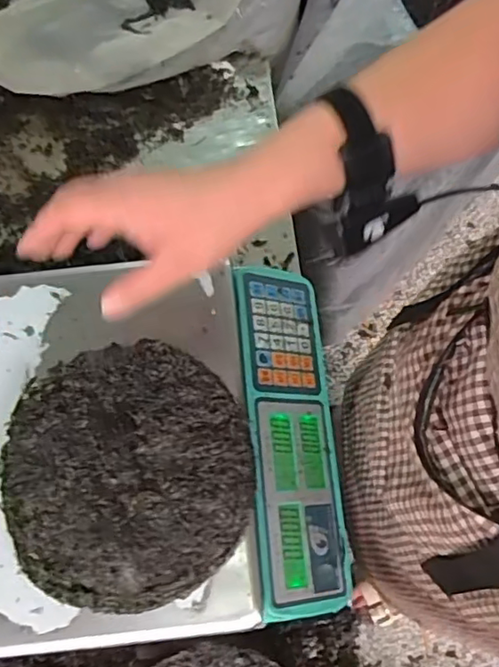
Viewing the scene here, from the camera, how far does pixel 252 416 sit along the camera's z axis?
0.522 meters

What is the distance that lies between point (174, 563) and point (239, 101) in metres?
0.651

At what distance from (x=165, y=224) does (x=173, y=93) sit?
547 mm

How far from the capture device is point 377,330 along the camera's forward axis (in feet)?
4.554

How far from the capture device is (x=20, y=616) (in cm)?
45.5

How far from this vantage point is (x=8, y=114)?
85.1cm

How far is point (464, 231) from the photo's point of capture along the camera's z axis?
145.9 centimetres

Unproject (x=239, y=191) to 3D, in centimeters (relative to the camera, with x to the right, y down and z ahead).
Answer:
(-0.5, -9.1, 37.8)

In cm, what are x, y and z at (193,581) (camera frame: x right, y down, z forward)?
(-4.2, 19.0, 43.7)

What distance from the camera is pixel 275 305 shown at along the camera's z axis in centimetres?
58.1

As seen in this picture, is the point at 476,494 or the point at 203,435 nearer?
the point at 476,494

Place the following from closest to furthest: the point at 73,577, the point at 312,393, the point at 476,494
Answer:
the point at 476,494
the point at 73,577
the point at 312,393

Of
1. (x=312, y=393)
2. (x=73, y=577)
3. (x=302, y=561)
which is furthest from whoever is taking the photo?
(x=312, y=393)

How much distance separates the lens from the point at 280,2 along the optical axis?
85.9cm

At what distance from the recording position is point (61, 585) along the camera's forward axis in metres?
0.439

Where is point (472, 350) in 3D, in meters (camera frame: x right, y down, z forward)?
(0.145, 0.012, 0.368)

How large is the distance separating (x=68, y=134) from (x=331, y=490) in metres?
0.622

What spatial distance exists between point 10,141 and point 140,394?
1.783ft

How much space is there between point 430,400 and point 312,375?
0.211 metres

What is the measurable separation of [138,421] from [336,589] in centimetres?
23.3

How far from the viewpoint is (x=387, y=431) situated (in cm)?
50.6

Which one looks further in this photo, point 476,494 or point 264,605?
point 264,605
